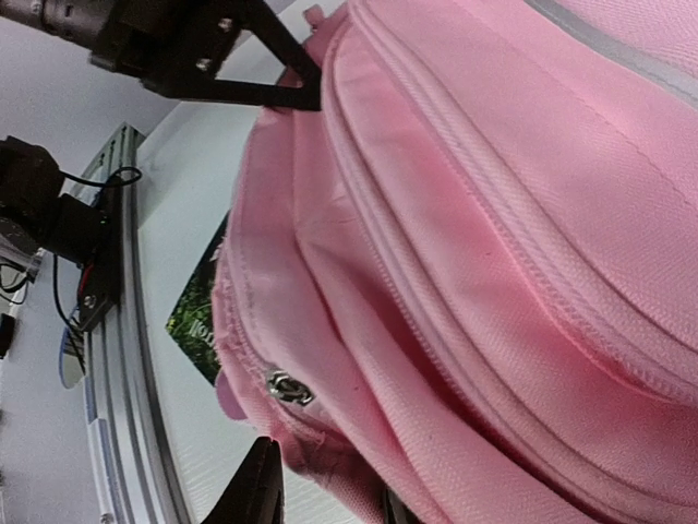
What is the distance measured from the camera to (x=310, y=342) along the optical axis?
101mm

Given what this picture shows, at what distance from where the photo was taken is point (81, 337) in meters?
0.32

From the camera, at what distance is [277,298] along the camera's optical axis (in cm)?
11.2

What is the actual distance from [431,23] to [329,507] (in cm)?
22.8

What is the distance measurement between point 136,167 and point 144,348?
0.27 metres

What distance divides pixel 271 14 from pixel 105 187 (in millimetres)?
346

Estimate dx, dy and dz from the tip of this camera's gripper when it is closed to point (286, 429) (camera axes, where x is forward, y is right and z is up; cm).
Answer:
(0.2, -1.7, 0.5)

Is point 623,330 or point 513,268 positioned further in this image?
point 513,268

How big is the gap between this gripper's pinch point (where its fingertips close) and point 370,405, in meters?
0.02

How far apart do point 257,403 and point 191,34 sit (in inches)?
5.99

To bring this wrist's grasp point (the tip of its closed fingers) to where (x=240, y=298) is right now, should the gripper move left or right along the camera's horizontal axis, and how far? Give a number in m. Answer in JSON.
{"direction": "left", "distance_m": 0.034}

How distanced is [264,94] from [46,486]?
452mm

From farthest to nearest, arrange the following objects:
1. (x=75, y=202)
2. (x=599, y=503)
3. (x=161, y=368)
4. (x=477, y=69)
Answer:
(x=75, y=202) > (x=161, y=368) > (x=477, y=69) > (x=599, y=503)

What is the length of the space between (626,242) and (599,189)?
20 mm

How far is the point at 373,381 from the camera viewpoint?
0.09m

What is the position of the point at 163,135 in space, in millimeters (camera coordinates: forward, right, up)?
(415, -222, 158)

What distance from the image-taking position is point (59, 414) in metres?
0.30

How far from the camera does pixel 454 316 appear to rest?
0.329 ft

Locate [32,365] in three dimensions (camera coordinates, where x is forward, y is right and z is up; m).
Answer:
(0.389, -0.431, -0.142)

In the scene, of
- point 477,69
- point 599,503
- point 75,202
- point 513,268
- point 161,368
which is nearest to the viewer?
point 599,503

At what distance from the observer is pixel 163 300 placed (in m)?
0.27

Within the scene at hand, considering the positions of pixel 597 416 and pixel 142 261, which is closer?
pixel 597 416

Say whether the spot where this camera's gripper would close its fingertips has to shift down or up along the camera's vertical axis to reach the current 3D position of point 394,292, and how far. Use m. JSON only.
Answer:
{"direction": "up", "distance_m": 0.043}

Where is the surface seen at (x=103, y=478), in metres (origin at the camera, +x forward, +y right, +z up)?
(0.218, -0.185, -0.167)

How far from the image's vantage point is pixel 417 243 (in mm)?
111

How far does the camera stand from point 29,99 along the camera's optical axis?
0.35 meters

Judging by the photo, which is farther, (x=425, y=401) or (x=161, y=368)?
(x=161, y=368)
